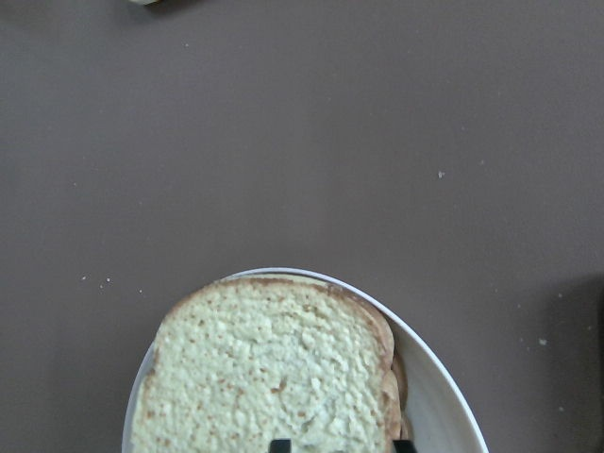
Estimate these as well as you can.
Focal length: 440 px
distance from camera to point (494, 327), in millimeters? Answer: roughly 192 millimeters
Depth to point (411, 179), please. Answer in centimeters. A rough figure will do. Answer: roughly 22 centimeters
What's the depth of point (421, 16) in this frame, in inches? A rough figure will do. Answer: roughly 9 inches
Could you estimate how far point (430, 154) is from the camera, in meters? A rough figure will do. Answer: roughly 0.22 meters
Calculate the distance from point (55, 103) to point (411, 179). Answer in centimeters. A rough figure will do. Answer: roughly 33 centimeters
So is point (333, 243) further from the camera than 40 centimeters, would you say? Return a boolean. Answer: false
